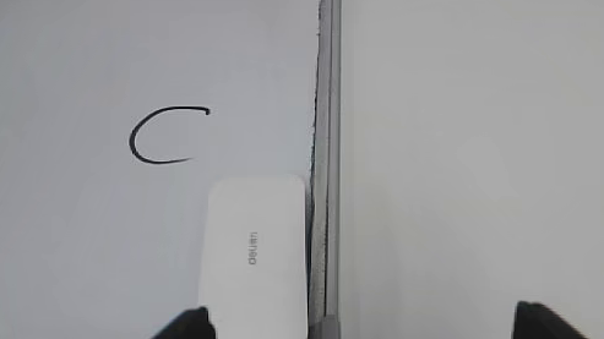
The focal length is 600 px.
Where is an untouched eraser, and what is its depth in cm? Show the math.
Location: (251, 283)
Edge pixels: (201, 274), (305, 272)
Apparent size = √((305 − 201)² + (274 − 272)²) = 104 px
Physical size ≈ 6.2 cm
Distance from the camera = focal length × physical size / apparent size = 600 × 6.2 / 104 = 35.8 cm
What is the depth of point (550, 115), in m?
0.472
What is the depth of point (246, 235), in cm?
36.8
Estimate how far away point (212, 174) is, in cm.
42.3
